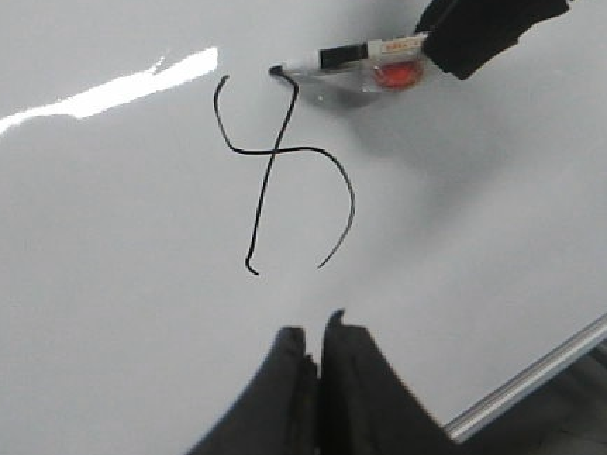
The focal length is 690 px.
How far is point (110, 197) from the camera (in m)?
0.37
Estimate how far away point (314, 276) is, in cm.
42.0
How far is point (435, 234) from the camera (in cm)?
45.8
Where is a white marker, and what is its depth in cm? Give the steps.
Location: (376, 52)
Opposite edges: (281, 67), (421, 46)
Apparent size = sqrt((421 - 281)^2 + (67 - 46)^2) = 142 px
Physical size: about 8.4 cm
Distance from the camera = focal length * physical size / apparent size = 690 * 8.4 / 142 = 40.8 cm
